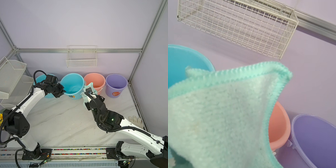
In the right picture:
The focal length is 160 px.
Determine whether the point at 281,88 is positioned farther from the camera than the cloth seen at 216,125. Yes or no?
yes
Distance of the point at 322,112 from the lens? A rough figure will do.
66 cm
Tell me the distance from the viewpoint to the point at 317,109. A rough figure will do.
65 cm
